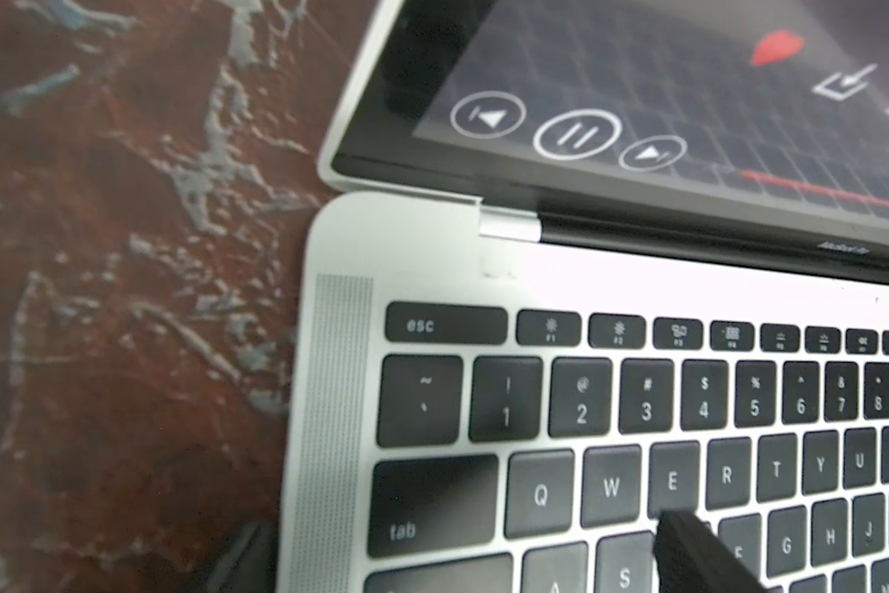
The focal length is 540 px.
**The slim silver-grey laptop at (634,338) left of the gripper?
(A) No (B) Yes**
(A) No

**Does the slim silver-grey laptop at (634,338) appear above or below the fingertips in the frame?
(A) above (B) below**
(A) above

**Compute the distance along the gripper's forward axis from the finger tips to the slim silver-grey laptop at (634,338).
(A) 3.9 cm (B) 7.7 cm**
(A) 3.9 cm

